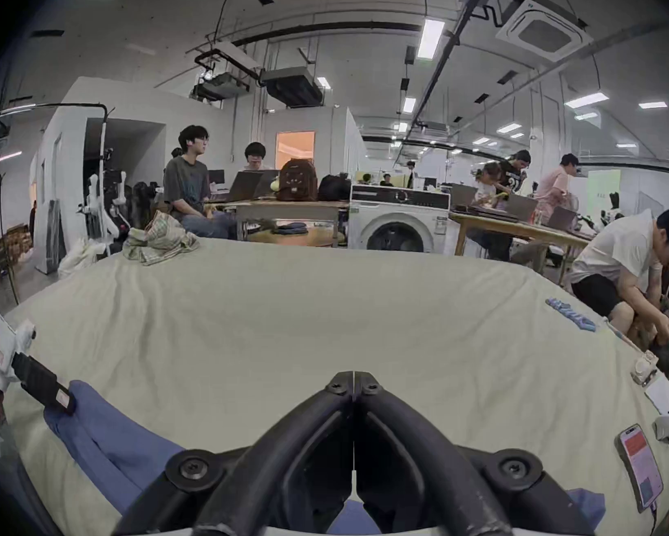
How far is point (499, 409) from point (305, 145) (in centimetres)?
664.6

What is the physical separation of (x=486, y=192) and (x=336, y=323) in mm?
2154

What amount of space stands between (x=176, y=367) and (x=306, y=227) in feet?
6.438

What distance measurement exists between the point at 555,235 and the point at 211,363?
1.829 m

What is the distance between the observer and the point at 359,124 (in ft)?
22.367

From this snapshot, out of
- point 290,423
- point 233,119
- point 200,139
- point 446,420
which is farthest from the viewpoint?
point 233,119

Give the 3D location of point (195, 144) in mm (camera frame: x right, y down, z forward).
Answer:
(-1090, -949, 1438)

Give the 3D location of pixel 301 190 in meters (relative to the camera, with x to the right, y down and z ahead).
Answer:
(-0.200, -0.460, 1.320)

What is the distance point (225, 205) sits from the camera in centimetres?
135.8

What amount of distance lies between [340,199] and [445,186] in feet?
2.379

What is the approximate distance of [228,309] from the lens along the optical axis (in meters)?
0.459

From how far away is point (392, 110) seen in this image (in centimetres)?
637.9

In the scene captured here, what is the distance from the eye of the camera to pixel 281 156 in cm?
591.2

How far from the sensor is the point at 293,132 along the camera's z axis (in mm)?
5619

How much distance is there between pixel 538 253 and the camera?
180.5cm

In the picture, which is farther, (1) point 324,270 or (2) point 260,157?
(2) point 260,157

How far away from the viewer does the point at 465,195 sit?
151.3 cm

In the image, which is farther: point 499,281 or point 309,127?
point 309,127

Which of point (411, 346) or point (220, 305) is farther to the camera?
point (220, 305)

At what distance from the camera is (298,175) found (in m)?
1.306

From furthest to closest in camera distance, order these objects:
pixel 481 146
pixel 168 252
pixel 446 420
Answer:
pixel 481 146, pixel 168 252, pixel 446 420

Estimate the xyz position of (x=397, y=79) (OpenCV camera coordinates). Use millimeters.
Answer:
(1845, -5939, 5524)

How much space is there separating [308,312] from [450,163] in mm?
8036
